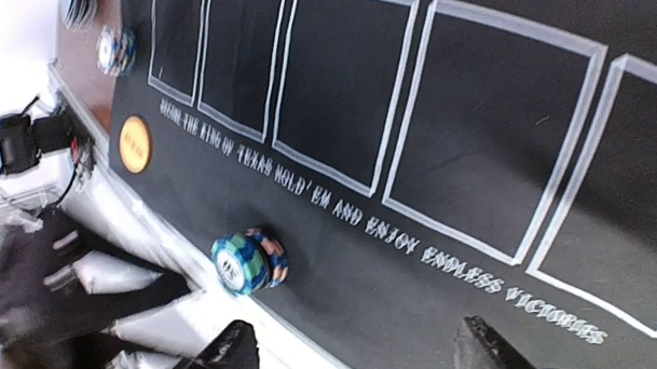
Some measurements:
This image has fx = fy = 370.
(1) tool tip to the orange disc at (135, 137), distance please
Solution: About 30.4 cm.
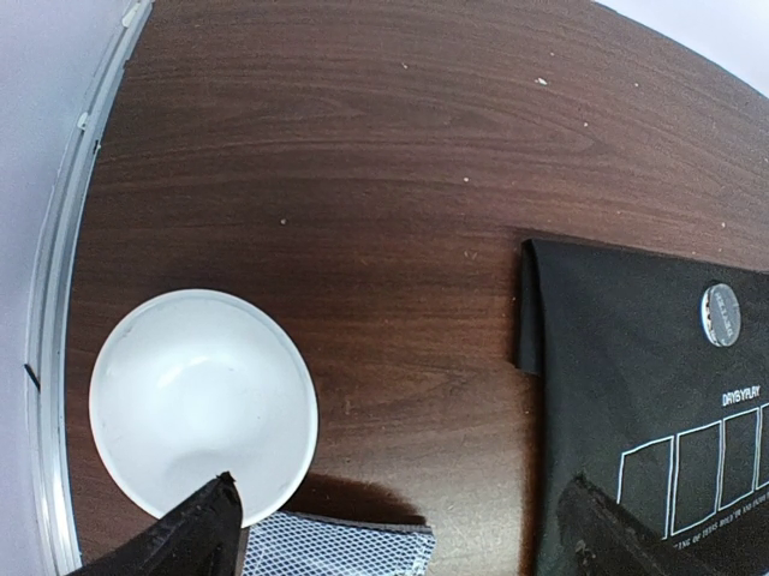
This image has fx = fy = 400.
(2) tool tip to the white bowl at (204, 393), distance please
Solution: About 15.6 cm.
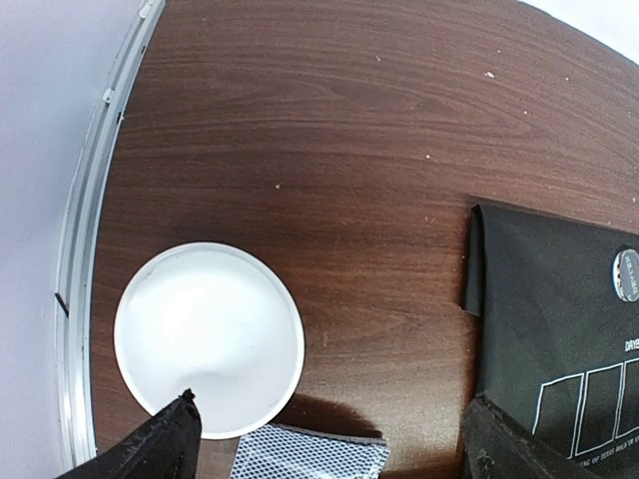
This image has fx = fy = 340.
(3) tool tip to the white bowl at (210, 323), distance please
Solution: About 15.3 cm.
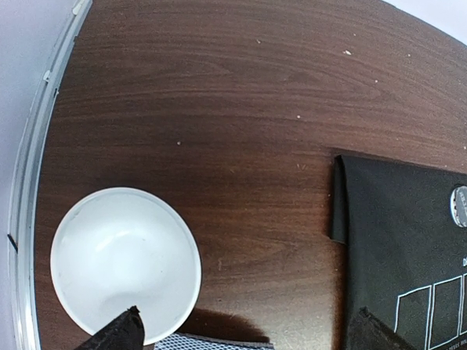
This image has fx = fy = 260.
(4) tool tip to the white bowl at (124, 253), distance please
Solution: About 15.7 cm.
